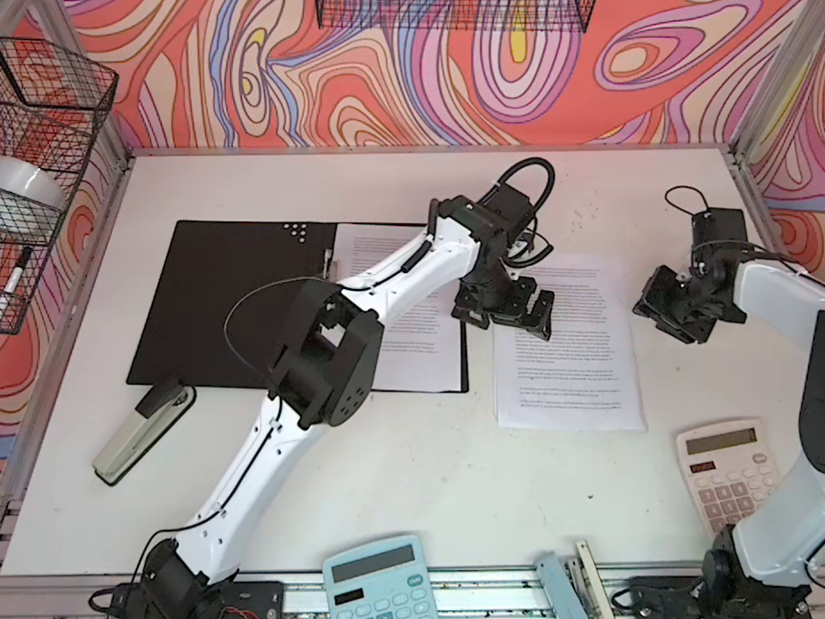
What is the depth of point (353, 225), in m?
1.121
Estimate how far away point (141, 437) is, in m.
0.864
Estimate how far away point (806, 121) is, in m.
1.104
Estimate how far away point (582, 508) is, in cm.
82.8
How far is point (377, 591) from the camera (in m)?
0.748
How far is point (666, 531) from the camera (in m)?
0.814
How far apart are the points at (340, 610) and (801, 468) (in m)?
0.504
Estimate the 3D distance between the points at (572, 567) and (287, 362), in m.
0.424
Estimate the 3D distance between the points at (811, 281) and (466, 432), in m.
0.468
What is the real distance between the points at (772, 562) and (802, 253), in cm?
64.5
